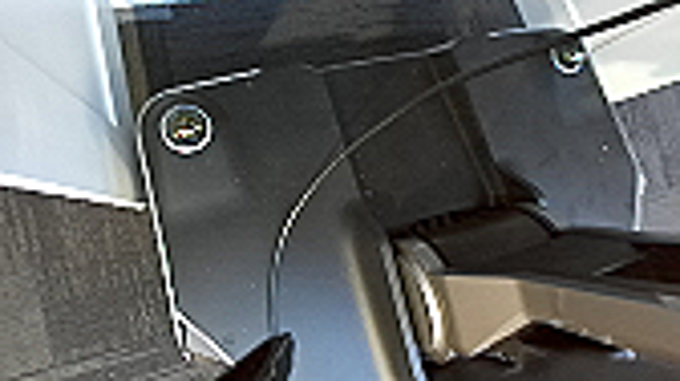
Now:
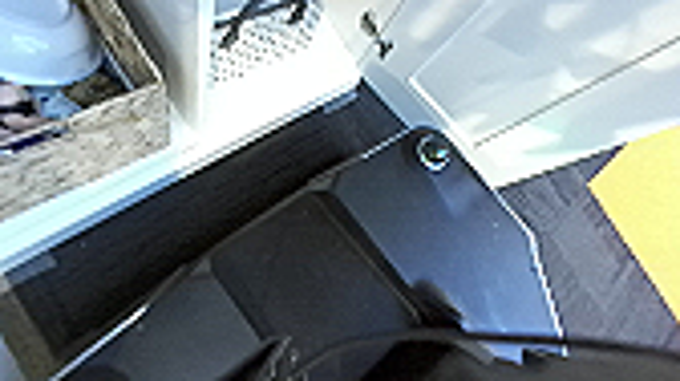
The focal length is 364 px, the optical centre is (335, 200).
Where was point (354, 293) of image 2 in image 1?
[437, 153]
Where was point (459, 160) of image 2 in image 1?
[589, 72]
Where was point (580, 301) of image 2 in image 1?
hidden
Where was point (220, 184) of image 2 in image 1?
[334, 50]
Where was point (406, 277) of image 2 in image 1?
[496, 156]
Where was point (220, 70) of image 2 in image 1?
out of view
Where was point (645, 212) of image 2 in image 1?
out of view
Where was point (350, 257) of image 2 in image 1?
[444, 122]
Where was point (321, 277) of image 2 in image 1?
[411, 127]
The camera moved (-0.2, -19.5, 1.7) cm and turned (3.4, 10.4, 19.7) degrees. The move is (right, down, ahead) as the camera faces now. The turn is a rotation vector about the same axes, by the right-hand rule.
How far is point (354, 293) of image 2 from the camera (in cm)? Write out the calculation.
Match in image 1: (437, 153)
Lens distortion: small
With the camera's turn undone = (437, 153) rotated by (-3.4, -10.4, -19.7) degrees = (352, 156)
Shift in y = 156 − 293 = -137 px
Pixels from centre = 156 − 200 = -44 px
Depth = (focal length × move down − pixels from centre × move ahead) ÷ shift = (364 × (-19.5) − (-44) × 1.7) ÷ (-137) = (-7098 − (-74.8)) ÷ (-137) = -7023.2 ÷ (-137) = 51.3 cm
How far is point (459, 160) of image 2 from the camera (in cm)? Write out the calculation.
Match in image 1: (589, 72)
Lens distortion: small
With the camera's turn undone = (589, 72) rotated by (-3.4, -10.4, -19.7) degrees = (452, 47)
Shift in y = 47 − 160 = -113 px
Pixels from centre = 47 − 200 = -153 px
Depth = (focal length × move down − pixels from centre × move ahead) ÷ shift = (364 × (-19.5) − (-153) × 1.7) ÷ (-113) = (-7098 − (-260.1)) ÷ (-113) = -6837.9 ÷ (-113) = 60.5 cm
